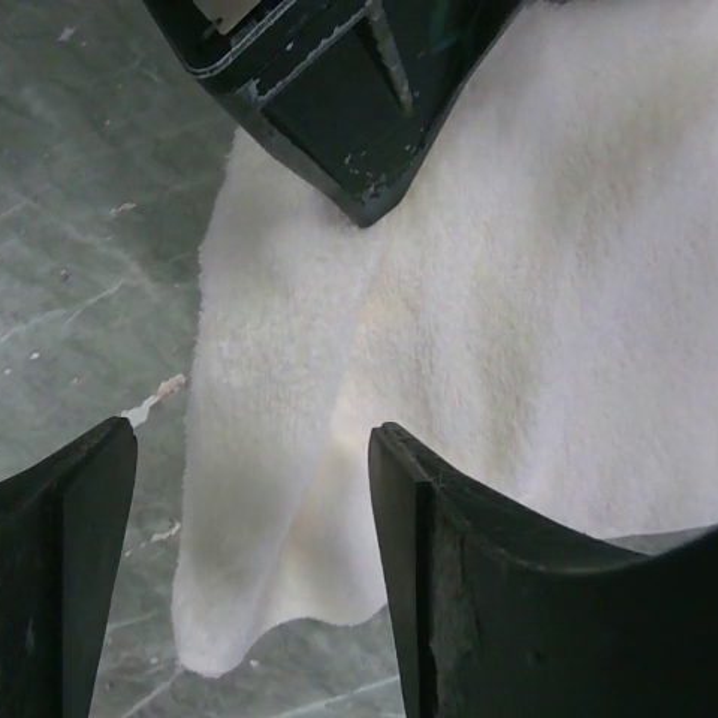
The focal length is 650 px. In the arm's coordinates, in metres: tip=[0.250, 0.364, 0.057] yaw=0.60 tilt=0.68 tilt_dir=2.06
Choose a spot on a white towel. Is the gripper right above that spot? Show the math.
White towel: at (611, 313)
Spot straight below the gripper: (247, 408)
Gap right in the image ≈ 0.113 m
Gap up in the image ≈ 0.021 m
Image right, in the arm's axes = (cos(yaw), sin(yaw)) = (cos(0.60), sin(0.60)) = (0.825, 0.565)
Image up, in the arm's axes = (-sin(yaw), cos(yaw)) = (-0.565, 0.825)
Move = gap right * image right + gap up * image up = 0.113 * (0.825, 0.565) + 0.021 * (-0.565, 0.825) = (0.081, 0.081) m
Target = tip + move = (0.250, 0.364) + (0.081, 0.081) = (0.331, 0.445) m
Distance to move = sqrt(0.081^2 + 0.081^2) = 0.115 m
Lined up (within 0.02 m)? 0.115 >= 0.02, so no
